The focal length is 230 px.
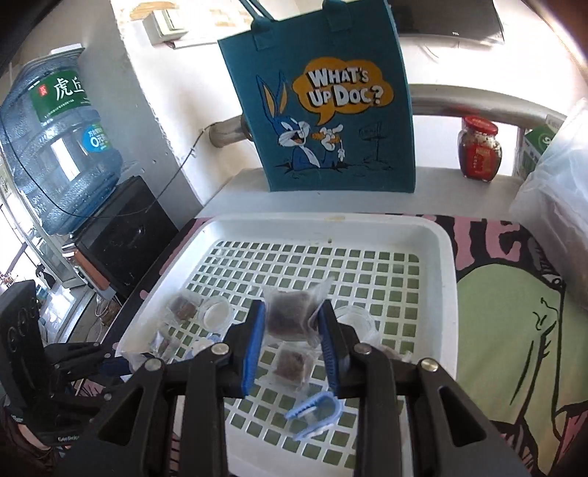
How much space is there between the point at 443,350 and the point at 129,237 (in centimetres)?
52.3

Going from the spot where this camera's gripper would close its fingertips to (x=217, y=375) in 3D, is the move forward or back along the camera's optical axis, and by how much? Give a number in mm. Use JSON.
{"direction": "back", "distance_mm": 64}

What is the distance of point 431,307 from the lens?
15.2cm

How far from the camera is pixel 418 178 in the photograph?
1.036 feet

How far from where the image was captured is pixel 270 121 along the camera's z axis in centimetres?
31.8

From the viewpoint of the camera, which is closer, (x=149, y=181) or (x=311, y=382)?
(x=311, y=382)

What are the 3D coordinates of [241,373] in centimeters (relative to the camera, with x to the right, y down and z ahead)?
(-1.8, 4.5, 7.0)

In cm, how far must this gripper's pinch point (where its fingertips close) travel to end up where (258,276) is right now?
12.2

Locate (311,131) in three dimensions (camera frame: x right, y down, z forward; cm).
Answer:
(3.2, -17.9, 31.4)

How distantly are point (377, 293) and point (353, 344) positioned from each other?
0.119m

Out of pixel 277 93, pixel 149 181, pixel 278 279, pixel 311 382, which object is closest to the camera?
pixel 311 382

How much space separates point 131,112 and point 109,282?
358 millimetres

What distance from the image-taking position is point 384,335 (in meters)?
0.158

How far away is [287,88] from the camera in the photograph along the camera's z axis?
274mm

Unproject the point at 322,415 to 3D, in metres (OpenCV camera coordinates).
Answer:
(0.020, 0.109, 0.116)

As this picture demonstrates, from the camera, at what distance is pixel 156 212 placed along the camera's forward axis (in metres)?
0.451

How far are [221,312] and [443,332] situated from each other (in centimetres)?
20.5

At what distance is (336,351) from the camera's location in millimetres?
77

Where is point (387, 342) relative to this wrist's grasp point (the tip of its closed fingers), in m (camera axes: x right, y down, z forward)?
(0.074, 0.037, 0.025)

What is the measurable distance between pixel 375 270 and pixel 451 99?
1.082 feet

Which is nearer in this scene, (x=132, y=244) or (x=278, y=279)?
(x=278, y=279)

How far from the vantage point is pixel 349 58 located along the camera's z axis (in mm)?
210

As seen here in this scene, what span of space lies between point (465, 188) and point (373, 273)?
23.5 cm

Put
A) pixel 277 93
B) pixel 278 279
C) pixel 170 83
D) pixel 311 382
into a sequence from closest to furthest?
pixel 311 382
pixel 278 279
pixel 277 93
pixel 170 83

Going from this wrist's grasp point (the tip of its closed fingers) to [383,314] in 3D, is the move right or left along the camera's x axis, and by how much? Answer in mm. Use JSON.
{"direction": "right", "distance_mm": 76}

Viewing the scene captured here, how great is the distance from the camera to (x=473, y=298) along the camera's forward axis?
156 millimetres

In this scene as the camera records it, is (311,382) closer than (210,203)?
Yes
